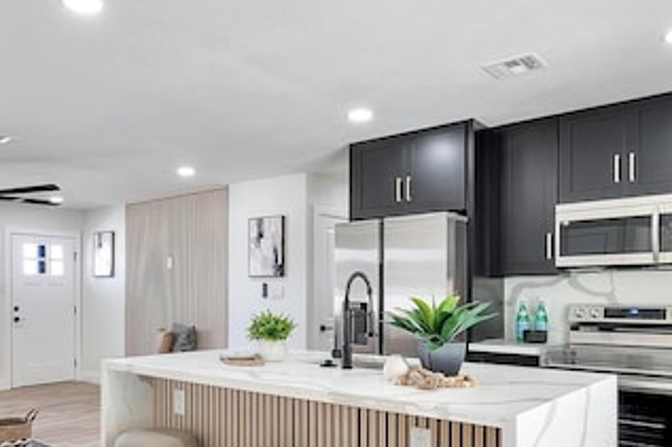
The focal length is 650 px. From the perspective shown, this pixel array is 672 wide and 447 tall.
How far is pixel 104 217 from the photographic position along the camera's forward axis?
839 cm

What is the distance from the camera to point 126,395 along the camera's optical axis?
120 inches

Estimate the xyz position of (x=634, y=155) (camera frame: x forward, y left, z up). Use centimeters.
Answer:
(417, -175, 38)

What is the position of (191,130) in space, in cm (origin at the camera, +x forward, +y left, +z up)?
(460, 103, 65)

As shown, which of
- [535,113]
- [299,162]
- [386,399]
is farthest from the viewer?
[299,162]

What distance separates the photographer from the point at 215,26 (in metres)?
2.90

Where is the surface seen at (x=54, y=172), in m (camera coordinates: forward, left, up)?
(6.01, 2.69, 0.48)

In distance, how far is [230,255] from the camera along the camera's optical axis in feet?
22.2

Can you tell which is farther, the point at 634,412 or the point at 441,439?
the point at 634,412

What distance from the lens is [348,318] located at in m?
2.66

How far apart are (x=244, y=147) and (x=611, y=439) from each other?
3.46 meters

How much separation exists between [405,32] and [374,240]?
6.38ft

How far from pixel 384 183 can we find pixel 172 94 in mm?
1801

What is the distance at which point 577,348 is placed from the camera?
14.2 ft

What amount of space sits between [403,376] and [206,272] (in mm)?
4935

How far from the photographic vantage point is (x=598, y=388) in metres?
2.39

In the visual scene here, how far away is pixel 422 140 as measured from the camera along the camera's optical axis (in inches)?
188

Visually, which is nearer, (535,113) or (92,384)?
(535,113)

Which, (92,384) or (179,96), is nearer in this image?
(179,96)

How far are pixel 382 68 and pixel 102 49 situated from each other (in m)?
1.40

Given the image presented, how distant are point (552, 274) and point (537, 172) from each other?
68 centimetres

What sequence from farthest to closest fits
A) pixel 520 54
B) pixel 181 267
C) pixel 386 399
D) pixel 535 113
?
pixel 181 267 > pixel 535 113 > pixel 520 54 > pixel 386 399

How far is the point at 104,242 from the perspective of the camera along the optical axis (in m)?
8.29
